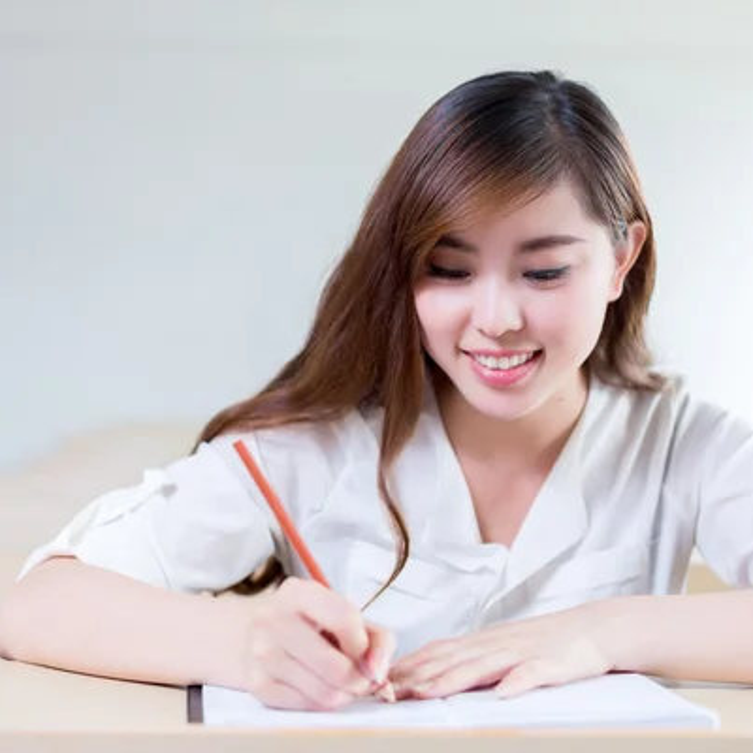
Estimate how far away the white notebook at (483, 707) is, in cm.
86.3
